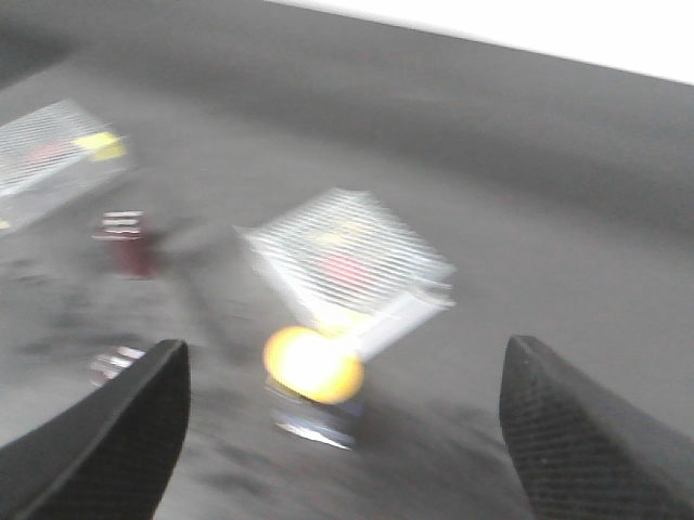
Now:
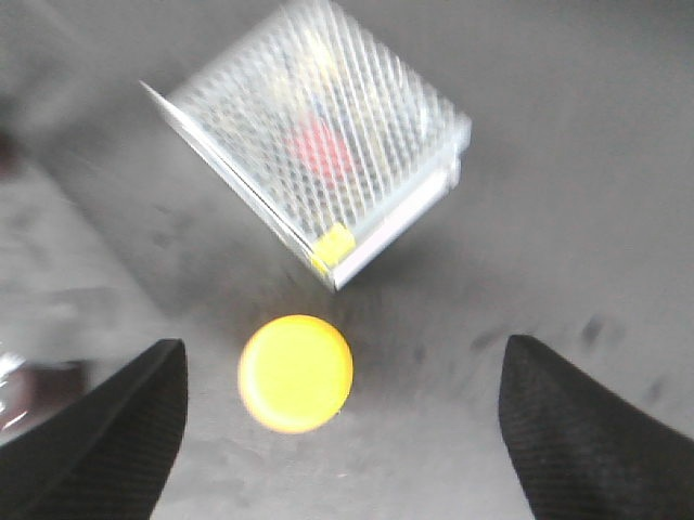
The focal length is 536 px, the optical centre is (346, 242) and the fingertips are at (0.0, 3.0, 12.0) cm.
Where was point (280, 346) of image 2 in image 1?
[302, 348]
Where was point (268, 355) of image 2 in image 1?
[293, 352]
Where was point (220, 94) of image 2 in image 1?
[282, 235]
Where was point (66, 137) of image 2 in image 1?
[192, 257]
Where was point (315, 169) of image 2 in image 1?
[340, 279]
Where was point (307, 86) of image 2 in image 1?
[340, 235]
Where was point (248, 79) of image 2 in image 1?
[302, 228]
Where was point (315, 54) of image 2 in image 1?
[347, 219]
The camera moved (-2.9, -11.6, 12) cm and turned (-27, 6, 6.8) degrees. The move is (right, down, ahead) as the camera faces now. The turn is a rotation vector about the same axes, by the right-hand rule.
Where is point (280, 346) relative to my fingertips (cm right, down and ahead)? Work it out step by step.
Match in image 1: (302, 348)
Lens distortion: small
Corrected for the turn = (302, 348) rotated by (27, -6, -6.8) degrees = (240, 99)
Disparity in y = 99 − 346 = -247 px
Pixels from centre = 99 − 242 = -143 px
Depth = (focal length × move down − pixels from centre × move ahead) ÷ disparity = (536 × (-11.6) − (-143) × 12) ÷ (-247) = (-6217.6 − (-1716)) ÷ (-247) = -4501.6 ÷ (-247) = 18.2 cm
Right of the camera = (x − centre x) × depth ÷ focal length = (280 − 346) × 18.2 ÷ 536 = -2.2 cm
Down from the camera = (y − centre y) × depth ÷ focal length = (346 − 242) × 18.2 ÷ 536 = 3.5 cm
Offset = (right, down, depth) − fingertips = (-2.2, 3.5, 18.2) − (0.0, 3.0, 12.0) = (-2.2, 0.5, 6.2) cm
Between the fingers? no
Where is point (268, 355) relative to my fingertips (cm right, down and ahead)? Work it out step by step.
Match in image 1: (293, 352)
Lens distortion: small
Corrected for the turn = (293, 352) rotated by (27, -6, -6.8) degrees = (232, 104)
Disparity in y = 104 − 355 = -251 px
Pixels from centre = 104 − 242 = -138 px
Depth = (focal length × move down − pixels from centre × move ahead) ÷ disparity = (536 × (-11.6) − (-138) × 12) ÷ (-251) = (-6217.6 − (-1656)) ÷ (-251) = -4561.6 ÷ (-251) = 18.2 cm
Right of the camera = (x − centre x) × depth ÷ focal length = (268 − 346) × 18.2 ÷ 536 = -2.6 cm
Down from the camera = (y − centre y) × depth ÷ focal length = (355 − 242) × 18.2 ÷ 536 = 3.8 cm
Offset = (right, down, depth) − fingertips = (-2.6, 3.8, 18.2) − (0.0, 3.0, 12.0) = (-2.6, 0.8, 6.2) cm
Between the fingers? no
